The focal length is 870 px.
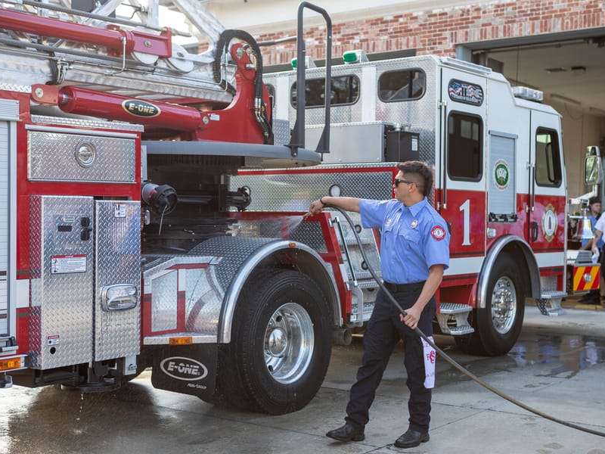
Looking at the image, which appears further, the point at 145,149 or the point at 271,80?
the point at 271,80

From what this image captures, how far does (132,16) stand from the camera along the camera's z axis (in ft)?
19.8

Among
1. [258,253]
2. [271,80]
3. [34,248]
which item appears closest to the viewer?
[34,248]

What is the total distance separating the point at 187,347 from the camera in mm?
5548

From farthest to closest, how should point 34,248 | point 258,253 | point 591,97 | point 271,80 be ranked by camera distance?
point 591,97 → point 271,80 → point 258,253 → point 34,248

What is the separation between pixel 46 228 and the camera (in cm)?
455

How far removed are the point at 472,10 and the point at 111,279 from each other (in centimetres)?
1027

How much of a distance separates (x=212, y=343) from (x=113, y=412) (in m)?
1.23

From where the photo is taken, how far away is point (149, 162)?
6149mm

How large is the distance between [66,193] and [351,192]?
348cm

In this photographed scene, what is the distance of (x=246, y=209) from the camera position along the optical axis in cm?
819

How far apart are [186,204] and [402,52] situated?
352 inches

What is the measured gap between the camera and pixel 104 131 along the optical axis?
15.9 ft

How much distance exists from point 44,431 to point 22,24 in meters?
2.56

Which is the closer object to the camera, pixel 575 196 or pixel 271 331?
pixel 271 331

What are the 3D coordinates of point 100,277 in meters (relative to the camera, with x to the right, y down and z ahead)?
(-1.12, 0.28, 4.84)

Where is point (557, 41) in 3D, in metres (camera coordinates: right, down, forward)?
(3.92, -2.84, 13.41)

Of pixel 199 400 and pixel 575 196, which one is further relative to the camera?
pixel 575 196

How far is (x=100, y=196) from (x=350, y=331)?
275 centimetres

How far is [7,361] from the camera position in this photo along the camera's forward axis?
4.47 m

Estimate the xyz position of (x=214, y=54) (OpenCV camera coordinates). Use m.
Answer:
(-0.64, -1.26, 6.36)

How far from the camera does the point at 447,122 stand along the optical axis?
7.92 m

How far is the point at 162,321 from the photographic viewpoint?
5251 millimetres
